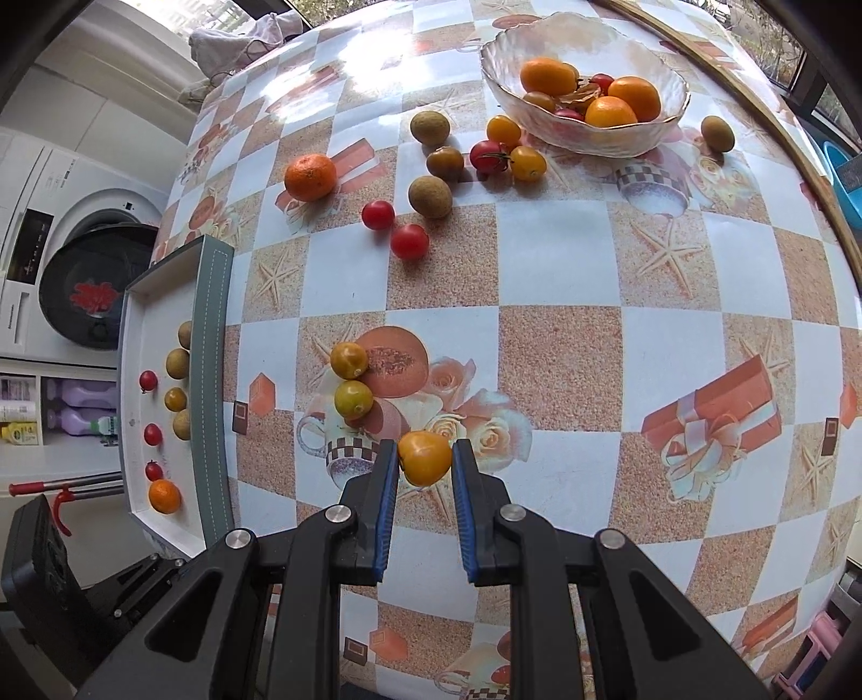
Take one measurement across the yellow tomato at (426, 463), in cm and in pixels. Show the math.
True size ~ 2.2 cm
Opposite edges: (422, 430), (429, 486)
Size in the image = sqrt((429 - 422)**2 + (486 - 430)**2) = 56 px
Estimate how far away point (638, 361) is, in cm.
14.3
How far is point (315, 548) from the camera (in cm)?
6.3
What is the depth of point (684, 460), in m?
0.13
